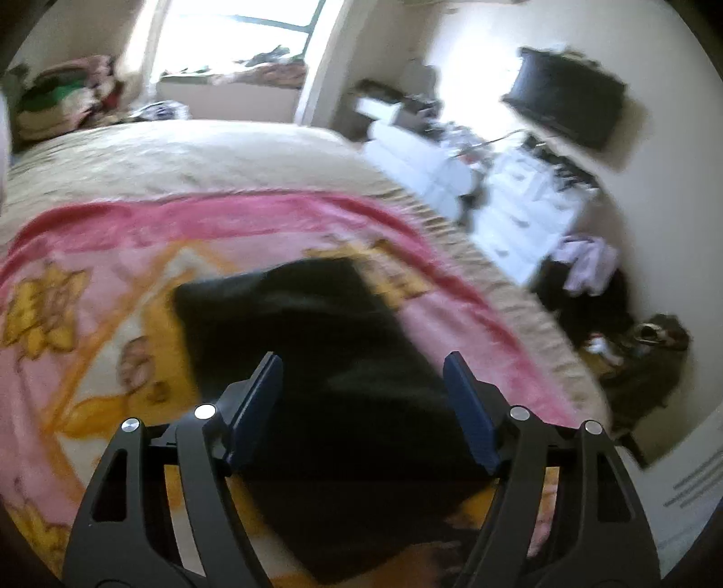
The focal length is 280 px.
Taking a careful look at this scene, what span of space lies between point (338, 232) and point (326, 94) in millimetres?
2313

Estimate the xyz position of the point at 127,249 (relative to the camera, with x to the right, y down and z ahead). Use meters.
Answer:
(-0.399, -0.066, 0.347)

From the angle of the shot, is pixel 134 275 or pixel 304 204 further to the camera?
pixel 304 204

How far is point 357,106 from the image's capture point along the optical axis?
2.194 m

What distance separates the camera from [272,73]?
74.42 inches

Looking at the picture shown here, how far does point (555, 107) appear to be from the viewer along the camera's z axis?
1079 mm

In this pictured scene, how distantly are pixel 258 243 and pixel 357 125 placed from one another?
99.56 inches

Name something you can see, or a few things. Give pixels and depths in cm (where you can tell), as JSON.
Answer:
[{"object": "pink cartoon blanket", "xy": [90, 280]}, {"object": "beige bedspread", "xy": [180, 158], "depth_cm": 67.9}, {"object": "wall TV", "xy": [569, 104]}, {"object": "black leather garment", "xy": [312, 362]}, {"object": "purple cloth", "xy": [587, 271], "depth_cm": 89.8}]

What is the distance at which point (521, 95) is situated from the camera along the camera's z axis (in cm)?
123.2

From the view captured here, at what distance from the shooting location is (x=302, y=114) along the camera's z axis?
2176 millimetres

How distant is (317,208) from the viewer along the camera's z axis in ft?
2.012

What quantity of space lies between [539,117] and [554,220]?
2.413 ft

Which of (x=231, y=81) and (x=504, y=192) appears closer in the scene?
(x=504, y=192)

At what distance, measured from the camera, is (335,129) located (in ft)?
8.073

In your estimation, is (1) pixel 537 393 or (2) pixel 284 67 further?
(2) pixel 284 67

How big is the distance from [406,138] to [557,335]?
5.539 feet

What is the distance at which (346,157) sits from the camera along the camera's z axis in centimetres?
109.0

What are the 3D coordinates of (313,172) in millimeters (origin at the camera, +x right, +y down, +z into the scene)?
(-154, -374, 833)
